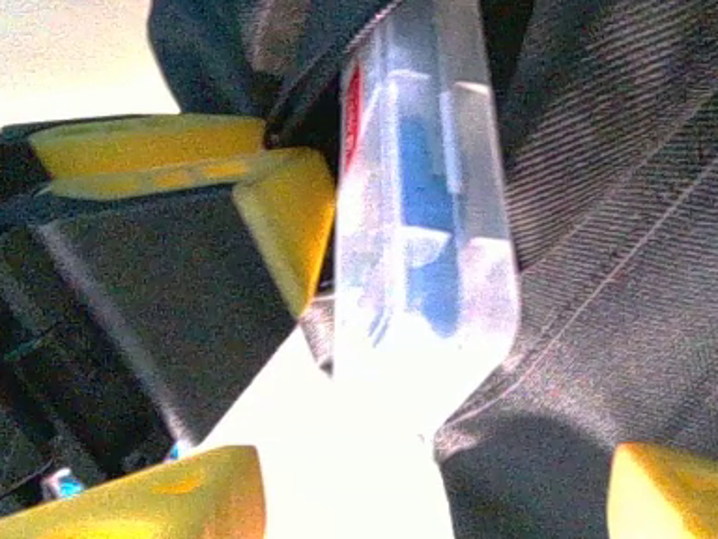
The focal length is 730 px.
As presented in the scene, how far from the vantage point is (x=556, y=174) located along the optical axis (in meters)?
0.148

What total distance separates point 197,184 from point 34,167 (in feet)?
0.216

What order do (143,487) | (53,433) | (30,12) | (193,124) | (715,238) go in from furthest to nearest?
(30,12) → (193,124) → (53,433) → (715,238) → (143,487)

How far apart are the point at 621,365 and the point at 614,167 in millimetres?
46

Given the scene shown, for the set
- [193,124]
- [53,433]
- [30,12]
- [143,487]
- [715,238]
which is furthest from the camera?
[30,12]

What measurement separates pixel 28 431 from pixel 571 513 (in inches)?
4.95

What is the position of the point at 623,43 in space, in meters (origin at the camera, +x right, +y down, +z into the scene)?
(0.045, -0.038, 0.118)

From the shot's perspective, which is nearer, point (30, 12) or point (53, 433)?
point (53, 433)

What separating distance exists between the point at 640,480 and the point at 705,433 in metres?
0.074

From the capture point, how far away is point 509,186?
0.520 ft

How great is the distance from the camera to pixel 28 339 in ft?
0.477

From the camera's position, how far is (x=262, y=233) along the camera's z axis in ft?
0.498

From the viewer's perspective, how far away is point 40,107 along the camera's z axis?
456 millimetres

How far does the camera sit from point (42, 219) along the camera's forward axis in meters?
0.135

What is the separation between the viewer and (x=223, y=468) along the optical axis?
0.086m

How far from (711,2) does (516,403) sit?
11.9 centimetres

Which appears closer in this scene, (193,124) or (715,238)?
(715,238)

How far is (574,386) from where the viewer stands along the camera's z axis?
17.2 centimetres

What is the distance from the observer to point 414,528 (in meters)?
0.340

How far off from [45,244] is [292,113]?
61 mm

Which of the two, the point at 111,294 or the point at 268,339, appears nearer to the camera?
the point at 111,294

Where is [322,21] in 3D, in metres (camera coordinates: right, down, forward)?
(-0.007, -0.050, 0.147)

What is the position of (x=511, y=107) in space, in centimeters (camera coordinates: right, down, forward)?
(3.1, -3.3, 14.5)
